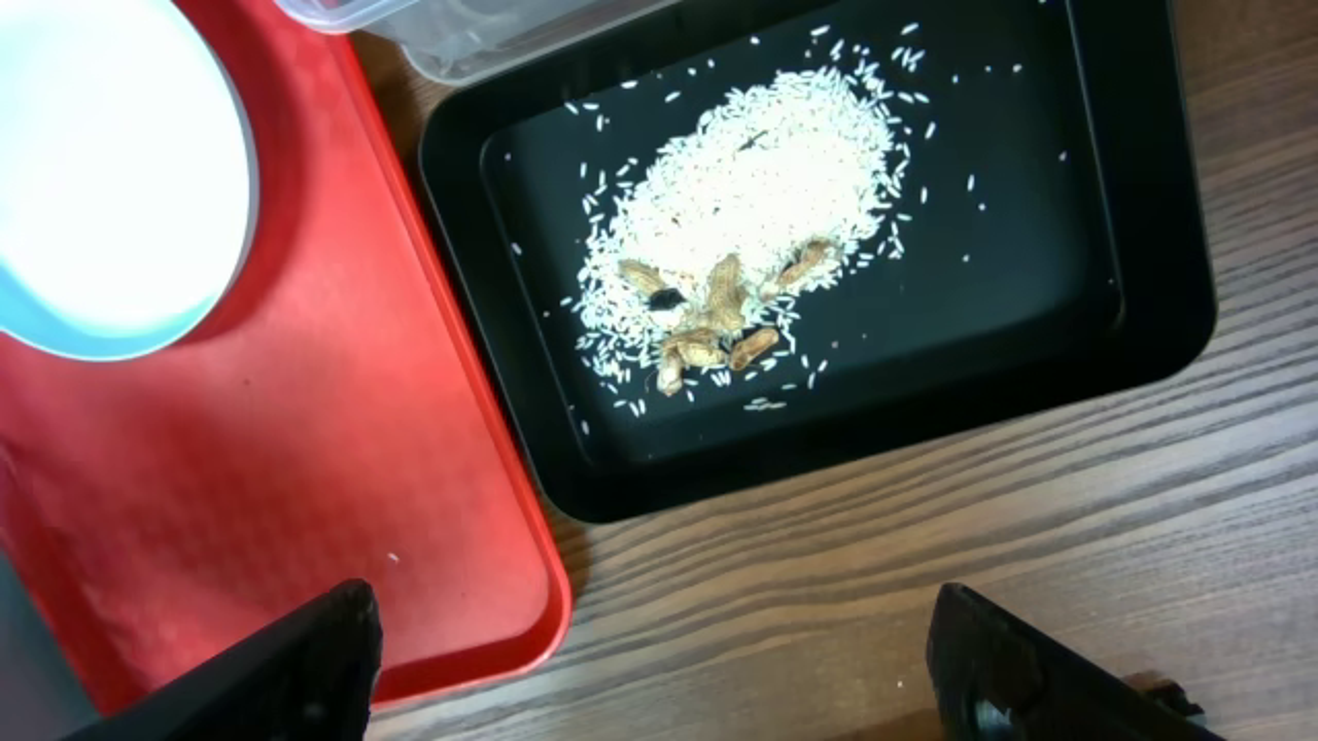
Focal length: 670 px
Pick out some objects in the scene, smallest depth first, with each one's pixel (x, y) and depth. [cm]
- black baking tray: [1057, 256]; 27.8 cm
- white rice pile: [798, 159]; 27.9 cm
- white bowl: [128, 186]; 31.6 cm
- red plastic tray: [336, 418]; 33.4 cm

